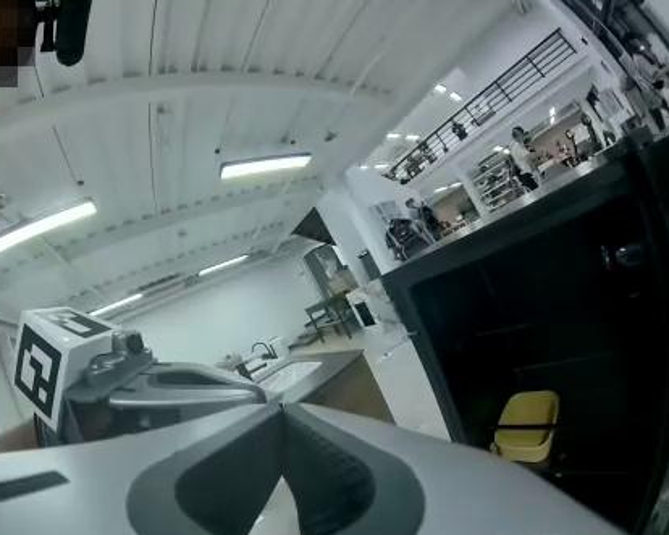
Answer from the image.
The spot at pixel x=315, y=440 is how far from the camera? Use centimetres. 7.8 cm
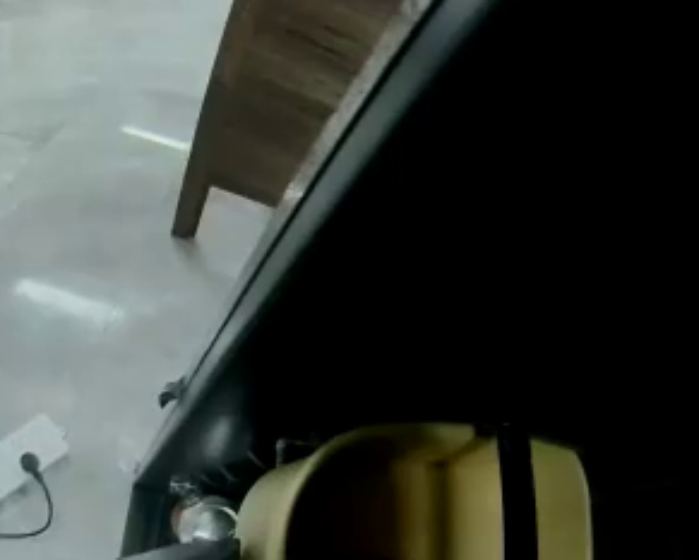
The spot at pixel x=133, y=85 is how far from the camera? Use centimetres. 115.9 cm
